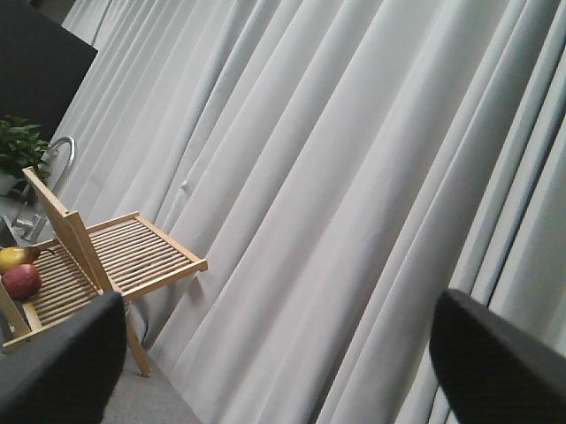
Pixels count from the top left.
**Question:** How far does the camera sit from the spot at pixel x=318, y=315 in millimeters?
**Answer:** 779 millimeters.

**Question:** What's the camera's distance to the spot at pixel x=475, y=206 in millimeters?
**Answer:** 694 millimeters.

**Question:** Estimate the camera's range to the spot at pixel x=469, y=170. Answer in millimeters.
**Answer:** 691 millimeters.

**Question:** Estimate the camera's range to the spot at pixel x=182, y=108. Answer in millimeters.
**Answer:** 1492 millimeters.

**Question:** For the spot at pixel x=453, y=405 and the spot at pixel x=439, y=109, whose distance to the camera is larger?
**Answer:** The spot at pixel x=439, y=109.

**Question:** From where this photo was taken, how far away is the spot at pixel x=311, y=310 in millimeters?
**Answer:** 796 millimeters.

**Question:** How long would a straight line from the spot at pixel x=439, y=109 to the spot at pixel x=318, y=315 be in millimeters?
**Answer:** 429 millimeters.

